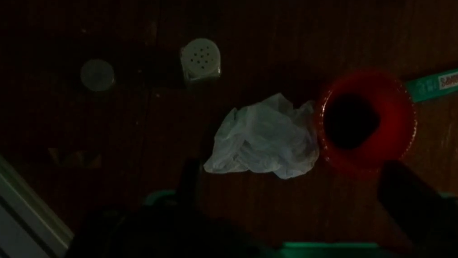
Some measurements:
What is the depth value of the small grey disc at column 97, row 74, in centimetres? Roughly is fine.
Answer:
around 44 centimetres
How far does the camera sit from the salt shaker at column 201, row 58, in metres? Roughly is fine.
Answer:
around 0.36 metres
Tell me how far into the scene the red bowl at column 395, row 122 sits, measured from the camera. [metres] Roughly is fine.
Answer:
around 0.48 metres
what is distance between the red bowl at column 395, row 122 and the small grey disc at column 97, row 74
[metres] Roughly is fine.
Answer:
around 0.42 metres
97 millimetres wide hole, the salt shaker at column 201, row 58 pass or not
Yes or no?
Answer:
yes
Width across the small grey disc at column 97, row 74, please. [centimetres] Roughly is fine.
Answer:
around 4 centimetres
